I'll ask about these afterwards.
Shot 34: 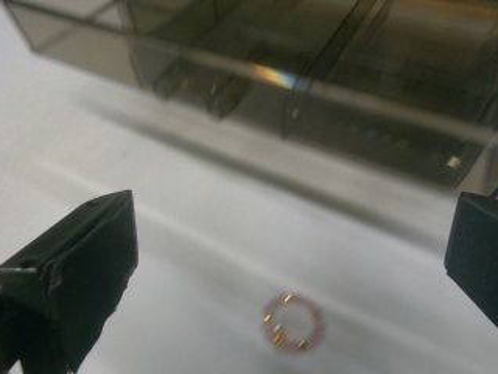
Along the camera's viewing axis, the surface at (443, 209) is 19.1 centimeters out.
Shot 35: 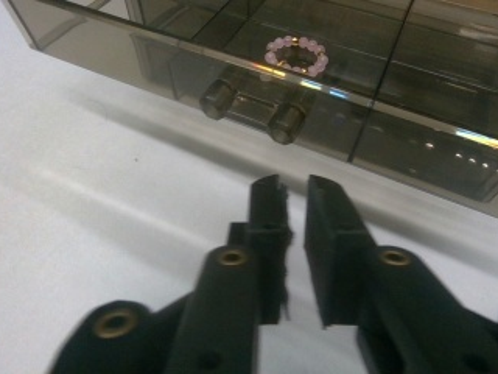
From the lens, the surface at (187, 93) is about 13.1 centimeters away.
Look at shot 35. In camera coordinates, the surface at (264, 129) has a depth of 11.3 centimeters.
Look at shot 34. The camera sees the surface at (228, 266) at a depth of 17.5 centimeters.
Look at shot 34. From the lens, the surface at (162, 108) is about 25.7 centimeters away.
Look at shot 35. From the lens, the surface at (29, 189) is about 19.3 centimeters away.
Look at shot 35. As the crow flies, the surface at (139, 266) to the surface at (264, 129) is 10.0 centimeters.
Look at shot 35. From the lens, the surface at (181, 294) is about 16.1 centimeters away.
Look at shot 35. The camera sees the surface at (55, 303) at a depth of 15.8 centimeters.
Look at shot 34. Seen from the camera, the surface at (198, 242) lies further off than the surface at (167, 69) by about 4.9 centimeters.
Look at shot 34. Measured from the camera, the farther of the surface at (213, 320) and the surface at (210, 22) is the surface at (210, 22).
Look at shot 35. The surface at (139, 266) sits 16.8 centimeters from the camera.
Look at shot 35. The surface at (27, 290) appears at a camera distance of 16.1 centimeters.
